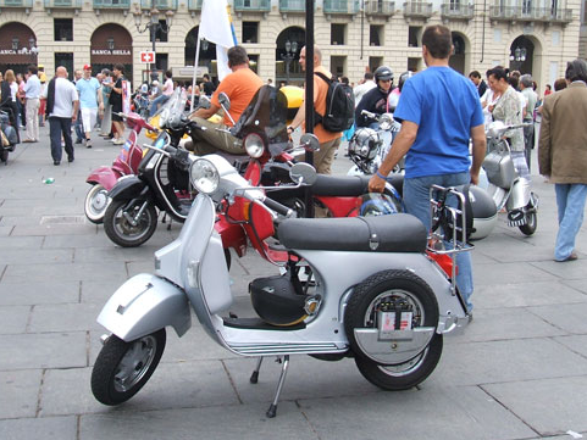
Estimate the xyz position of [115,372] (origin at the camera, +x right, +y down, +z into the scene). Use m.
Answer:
(-0.81, 0.69, 3.53)

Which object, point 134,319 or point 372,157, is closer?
point 134,319

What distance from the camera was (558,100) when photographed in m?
6.71

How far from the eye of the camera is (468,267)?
4879mm

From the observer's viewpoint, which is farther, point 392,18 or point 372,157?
point 392,18

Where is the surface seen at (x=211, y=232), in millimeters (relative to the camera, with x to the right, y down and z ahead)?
(-378, 56, 3614)

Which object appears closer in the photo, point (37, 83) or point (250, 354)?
point (250, 354)

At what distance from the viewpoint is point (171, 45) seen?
1778 inches

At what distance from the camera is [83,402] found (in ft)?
12.1

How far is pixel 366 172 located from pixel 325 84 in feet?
3.58

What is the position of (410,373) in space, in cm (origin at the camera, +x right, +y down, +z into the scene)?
(58, 76, 390)

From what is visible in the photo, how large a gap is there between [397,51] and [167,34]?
14.4 metres

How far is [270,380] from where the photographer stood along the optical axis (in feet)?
13.3

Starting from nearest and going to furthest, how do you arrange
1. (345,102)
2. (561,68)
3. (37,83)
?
1. (345,102)
2. (37,83)
3. (561,68)

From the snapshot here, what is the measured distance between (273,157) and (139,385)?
2.82m

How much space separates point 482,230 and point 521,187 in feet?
3.35

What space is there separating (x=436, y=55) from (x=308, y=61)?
1.09 metres

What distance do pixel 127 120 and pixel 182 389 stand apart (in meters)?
4.46

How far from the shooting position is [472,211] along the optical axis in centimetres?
468

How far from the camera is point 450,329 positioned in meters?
3.94

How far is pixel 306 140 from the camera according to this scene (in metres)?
4.40

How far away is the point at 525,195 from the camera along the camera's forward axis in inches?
316

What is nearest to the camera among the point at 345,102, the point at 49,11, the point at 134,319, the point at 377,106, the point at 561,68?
the point at 134,319
